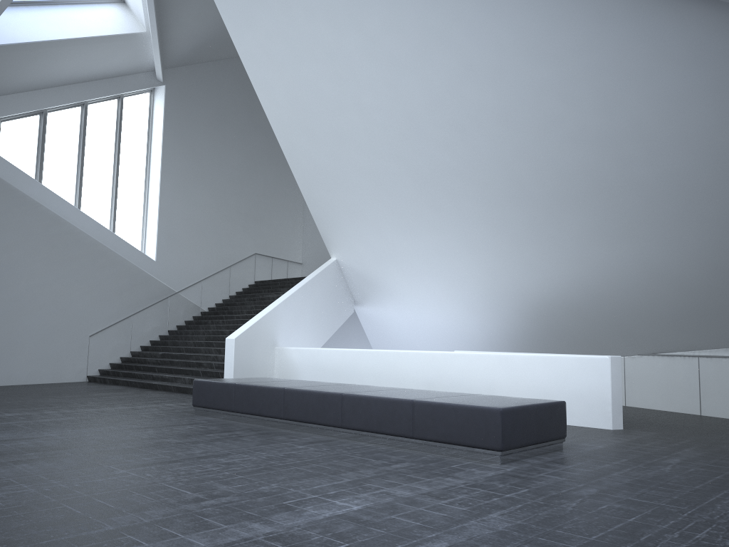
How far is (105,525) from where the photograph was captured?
4.07 metres

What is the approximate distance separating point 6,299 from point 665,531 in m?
16.0

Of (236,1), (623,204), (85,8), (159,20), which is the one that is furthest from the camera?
(159,20)

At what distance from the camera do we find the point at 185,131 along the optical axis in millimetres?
21627

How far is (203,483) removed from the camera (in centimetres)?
534

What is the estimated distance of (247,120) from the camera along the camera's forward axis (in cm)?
2472

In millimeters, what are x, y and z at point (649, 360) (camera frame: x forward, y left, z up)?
(12949, -5848, -1789)

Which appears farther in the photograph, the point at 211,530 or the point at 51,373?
the point at 51,373

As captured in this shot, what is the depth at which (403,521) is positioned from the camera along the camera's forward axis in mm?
4298

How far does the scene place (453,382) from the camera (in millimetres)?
11391

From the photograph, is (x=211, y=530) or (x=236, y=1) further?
(x=236, y=1)

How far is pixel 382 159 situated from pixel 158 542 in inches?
425

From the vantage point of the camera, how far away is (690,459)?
699cm

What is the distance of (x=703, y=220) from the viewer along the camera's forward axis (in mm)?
9668

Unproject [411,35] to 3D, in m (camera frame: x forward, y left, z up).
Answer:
(10.53, -0.78, 3.96)

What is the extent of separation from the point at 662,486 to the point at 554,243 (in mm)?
7176

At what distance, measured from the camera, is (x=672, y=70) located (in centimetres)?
821

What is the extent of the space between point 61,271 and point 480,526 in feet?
52.1

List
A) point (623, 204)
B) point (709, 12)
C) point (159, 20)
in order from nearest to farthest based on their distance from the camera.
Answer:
point (709, 12), point (623, 204), point (159, 20)

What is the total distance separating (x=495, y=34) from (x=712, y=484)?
6.77m

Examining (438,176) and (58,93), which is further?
(58,93)

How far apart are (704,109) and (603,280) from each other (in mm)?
4451

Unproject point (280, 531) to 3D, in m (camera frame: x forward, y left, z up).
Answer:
(4.02, 0.53, -1.64)
